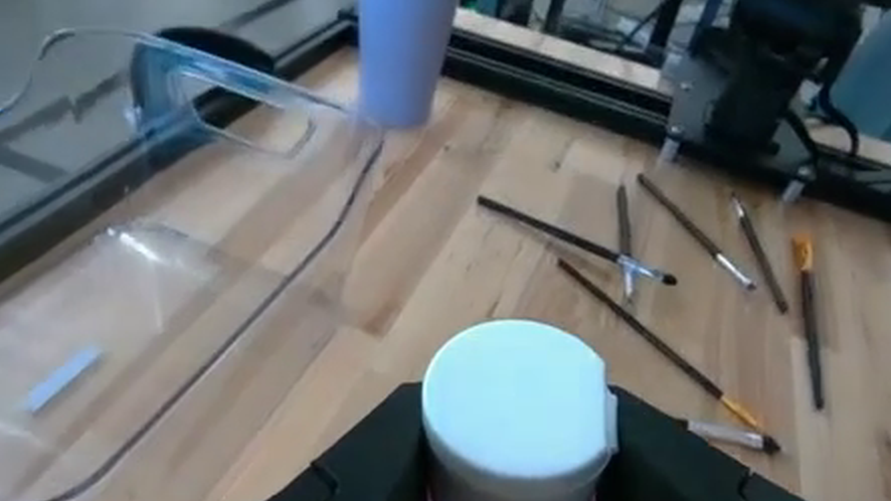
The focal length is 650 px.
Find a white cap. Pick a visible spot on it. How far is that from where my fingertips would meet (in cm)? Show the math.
Where the fingertips would meet: pixel (515, 429), depth: about 11.0 cm
White cap: pixel (519, 403), depth: about 8.5 cm
Forward = object depth - fingertip depth = 8.5 - 11.0 = -2.5 cm
Right of the fingertips: about -0.2 cm
Down from the fingertips: about -0.8 cm
Straight-line distance = sqrt(forward^2 + right^2 + down^2) = sqrt((-2.5)^2 + (-0.2)^2 + (-0.8)^2) = 2.6 cm
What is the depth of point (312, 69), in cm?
55.6
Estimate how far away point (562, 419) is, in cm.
8.3
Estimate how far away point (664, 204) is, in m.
0.499
